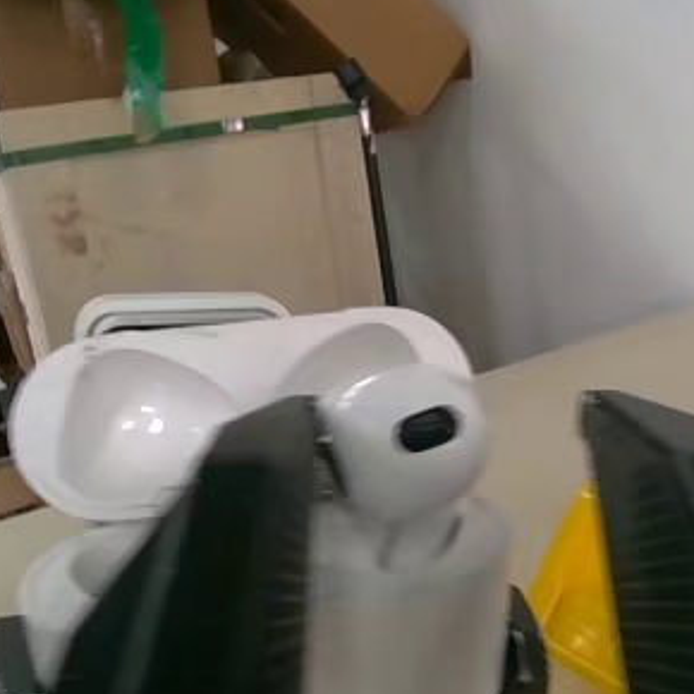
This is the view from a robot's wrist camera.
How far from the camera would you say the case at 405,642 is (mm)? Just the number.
112

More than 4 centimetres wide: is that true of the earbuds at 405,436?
no

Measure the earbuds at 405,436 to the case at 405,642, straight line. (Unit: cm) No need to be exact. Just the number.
3

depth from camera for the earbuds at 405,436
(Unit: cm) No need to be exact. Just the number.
10

